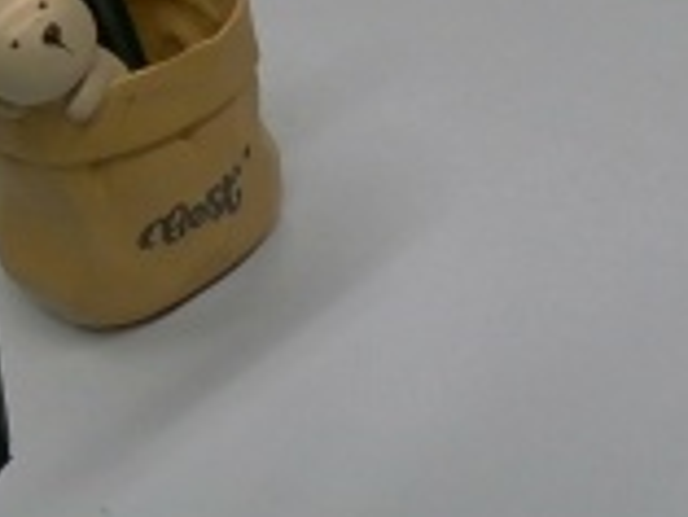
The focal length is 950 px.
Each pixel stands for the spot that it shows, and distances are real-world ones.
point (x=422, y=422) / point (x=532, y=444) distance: 0.028 m
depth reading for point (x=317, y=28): 0.369 m
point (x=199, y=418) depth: 0.248 m
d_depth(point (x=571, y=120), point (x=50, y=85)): 0.113 m
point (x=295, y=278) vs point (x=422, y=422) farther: Point (x=295, y=278)
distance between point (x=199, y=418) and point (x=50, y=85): 0.092 m
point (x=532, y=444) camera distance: 0.235 m
